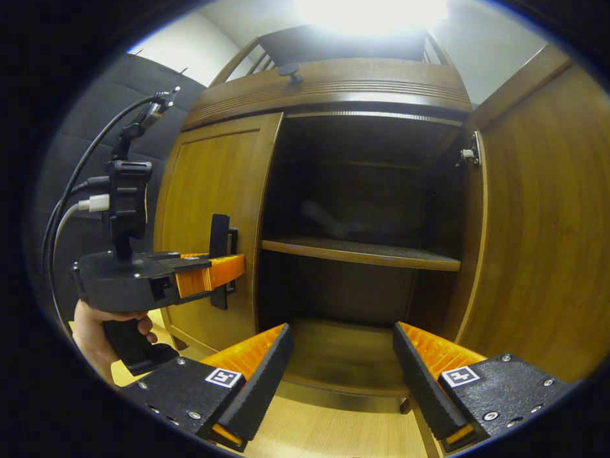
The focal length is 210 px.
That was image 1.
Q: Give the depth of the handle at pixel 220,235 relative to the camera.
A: 0.260 m.
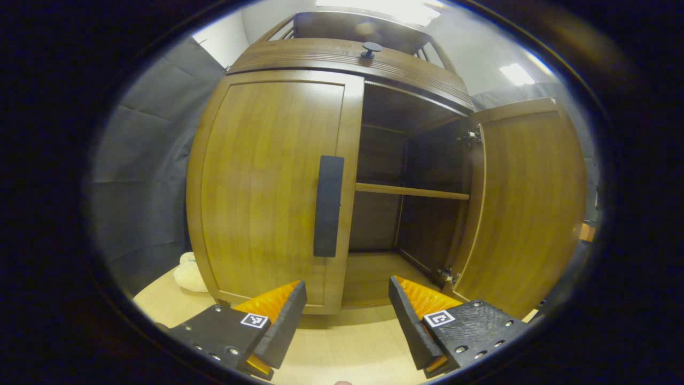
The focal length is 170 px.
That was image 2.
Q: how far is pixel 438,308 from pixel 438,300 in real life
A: Roughly 0.011 m in a straight line.
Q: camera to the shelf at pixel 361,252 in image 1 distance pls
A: It's about 0.263 m away.
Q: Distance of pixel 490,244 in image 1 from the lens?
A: Somewhere near 0.153 m.
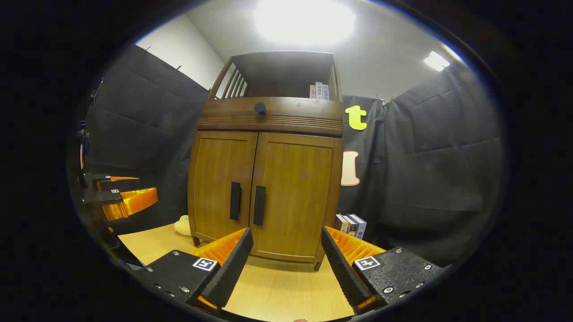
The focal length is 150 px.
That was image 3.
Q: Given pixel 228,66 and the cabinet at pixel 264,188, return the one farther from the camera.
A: Pixel 228,66 is further.
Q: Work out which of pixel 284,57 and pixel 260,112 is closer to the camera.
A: I'd say pixel 260,112.
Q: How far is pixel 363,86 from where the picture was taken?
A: Depth: 1.182 m.
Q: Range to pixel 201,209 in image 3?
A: Depth: 0.460 m.
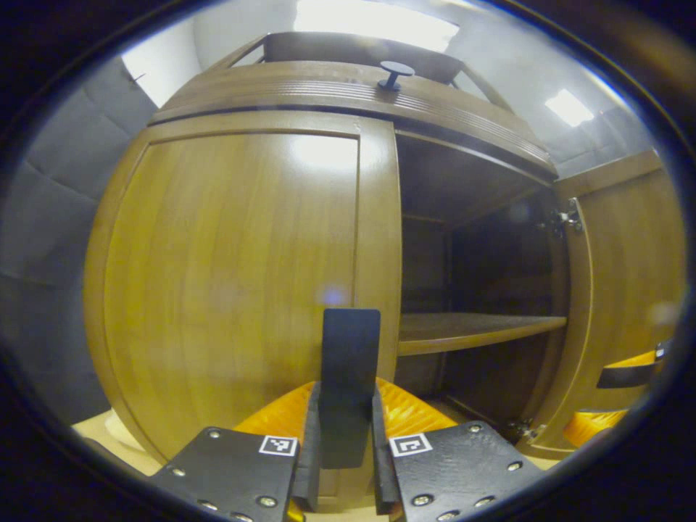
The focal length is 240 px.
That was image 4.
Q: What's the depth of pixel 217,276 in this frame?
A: Looks like 0.119 m.
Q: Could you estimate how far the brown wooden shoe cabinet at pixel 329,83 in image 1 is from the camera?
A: I'd estimate 0.267 m.
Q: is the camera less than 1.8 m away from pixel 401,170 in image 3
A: yes
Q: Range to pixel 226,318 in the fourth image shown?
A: 0.115 m from the camera.
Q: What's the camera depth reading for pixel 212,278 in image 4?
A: I'd say 0.118 m.
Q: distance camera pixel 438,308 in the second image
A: It's 0.068 m away.
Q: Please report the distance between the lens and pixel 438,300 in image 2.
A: About 0.078 m from the camera.
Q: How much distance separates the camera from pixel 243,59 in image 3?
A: Somewhere near 0.623 m.
